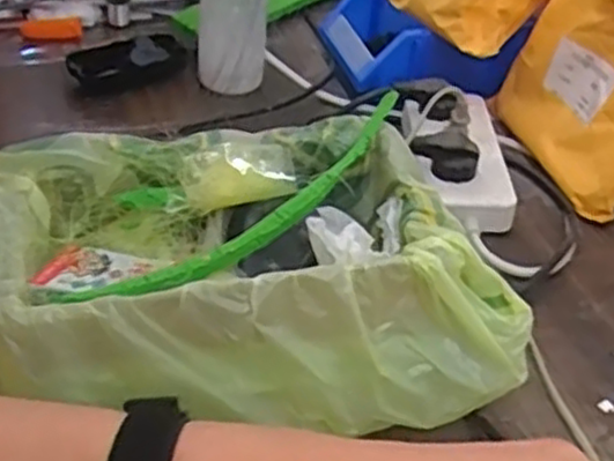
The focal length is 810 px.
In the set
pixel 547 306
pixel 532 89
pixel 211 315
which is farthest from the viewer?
pixel 532 89

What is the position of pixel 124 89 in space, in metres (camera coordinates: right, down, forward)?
(-0.172, -0.133, 0.752)

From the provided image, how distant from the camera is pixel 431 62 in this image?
730 mm

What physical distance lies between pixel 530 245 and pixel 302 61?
1.083 ft

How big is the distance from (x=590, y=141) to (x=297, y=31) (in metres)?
0.329

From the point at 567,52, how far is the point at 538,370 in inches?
11.15

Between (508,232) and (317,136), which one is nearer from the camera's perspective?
(317,136)

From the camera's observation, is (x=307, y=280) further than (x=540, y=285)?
No

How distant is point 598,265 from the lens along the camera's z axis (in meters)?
0.613

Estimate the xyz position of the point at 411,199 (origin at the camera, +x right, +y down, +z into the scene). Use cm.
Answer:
(6.1, -1.9, 48.3)

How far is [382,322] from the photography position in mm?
450

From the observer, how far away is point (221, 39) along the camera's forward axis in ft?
2.414

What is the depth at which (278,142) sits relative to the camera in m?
0.513

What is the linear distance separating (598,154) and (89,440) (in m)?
0.499

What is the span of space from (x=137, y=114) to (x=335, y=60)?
19.8 centimetres

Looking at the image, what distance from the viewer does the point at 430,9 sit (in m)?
0.705

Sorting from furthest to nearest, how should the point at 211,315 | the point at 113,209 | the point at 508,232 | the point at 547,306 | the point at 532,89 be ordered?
the point at 532,89 > the point at 508,232 > the point at 547,306 > the point at 113,209 > the point at 211,315

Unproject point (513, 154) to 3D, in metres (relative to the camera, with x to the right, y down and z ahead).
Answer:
(0.177, -0.066, 0.704)

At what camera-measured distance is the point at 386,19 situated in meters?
0.797

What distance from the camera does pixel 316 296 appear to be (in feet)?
1.412

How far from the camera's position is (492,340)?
447mm

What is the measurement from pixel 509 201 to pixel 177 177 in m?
0.267

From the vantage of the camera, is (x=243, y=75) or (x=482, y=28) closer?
(x=482, y=28)
